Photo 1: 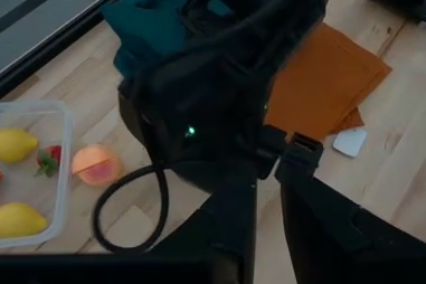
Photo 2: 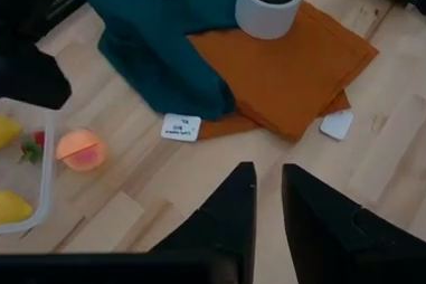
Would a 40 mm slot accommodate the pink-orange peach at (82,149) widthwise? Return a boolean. False
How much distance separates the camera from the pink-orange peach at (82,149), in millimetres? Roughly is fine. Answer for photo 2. About 428 mm from the camera.
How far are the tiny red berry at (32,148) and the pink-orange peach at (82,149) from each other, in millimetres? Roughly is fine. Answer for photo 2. Roughly 85 mm.
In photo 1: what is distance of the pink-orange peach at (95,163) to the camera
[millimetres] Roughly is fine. Looks like 434 mm.
